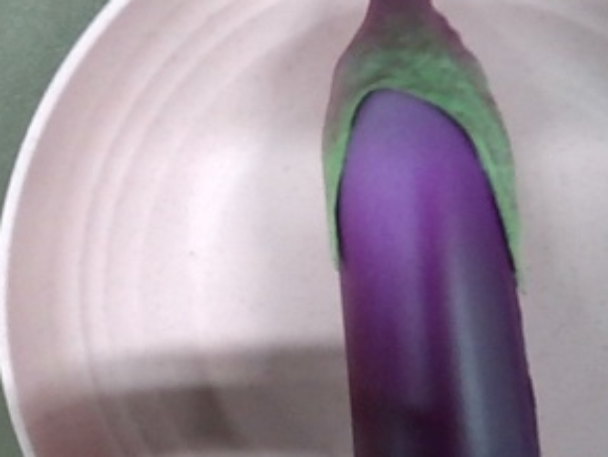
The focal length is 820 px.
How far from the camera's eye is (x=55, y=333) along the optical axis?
186mm

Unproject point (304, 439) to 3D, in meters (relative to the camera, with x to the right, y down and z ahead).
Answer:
(0.000, 0.052, 0.204)

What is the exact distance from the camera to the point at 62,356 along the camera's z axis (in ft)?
0.615

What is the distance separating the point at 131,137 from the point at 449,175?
2.92 inches

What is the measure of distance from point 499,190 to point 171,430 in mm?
101

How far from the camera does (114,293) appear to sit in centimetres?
19.1

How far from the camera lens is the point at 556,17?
0.180m

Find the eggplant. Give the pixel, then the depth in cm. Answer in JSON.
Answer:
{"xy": [426, 272], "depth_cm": 14.5}

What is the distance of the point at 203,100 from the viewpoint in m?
0.183

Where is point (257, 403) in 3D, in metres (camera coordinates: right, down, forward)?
(-0.012, 0.043, 0.202)

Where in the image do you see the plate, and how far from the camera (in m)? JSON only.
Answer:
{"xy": [184, 234], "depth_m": 0.192}

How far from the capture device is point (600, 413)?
0.654 feet

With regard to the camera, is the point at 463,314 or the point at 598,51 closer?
the point at 463,314

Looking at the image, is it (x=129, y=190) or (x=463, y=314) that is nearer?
(x=463, y=314)

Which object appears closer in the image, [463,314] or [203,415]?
[463,314]

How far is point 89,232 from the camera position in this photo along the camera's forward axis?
0.185 metres

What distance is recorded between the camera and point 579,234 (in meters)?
0.191

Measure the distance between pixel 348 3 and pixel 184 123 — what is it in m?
0.045

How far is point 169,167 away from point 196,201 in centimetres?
1.0
